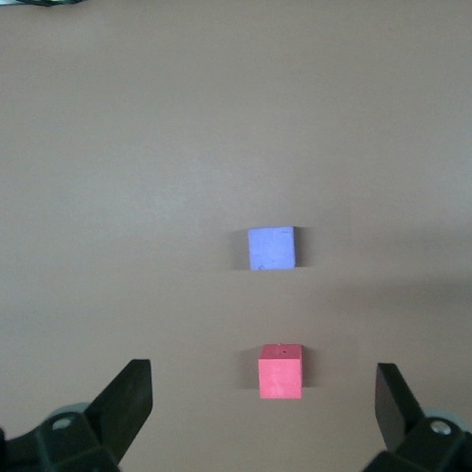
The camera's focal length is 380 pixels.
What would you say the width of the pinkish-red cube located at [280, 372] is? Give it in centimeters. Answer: 6.2cm.
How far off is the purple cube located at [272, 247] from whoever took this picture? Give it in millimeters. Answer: 527mm.
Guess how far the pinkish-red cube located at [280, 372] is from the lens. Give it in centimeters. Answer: 54.2cm.
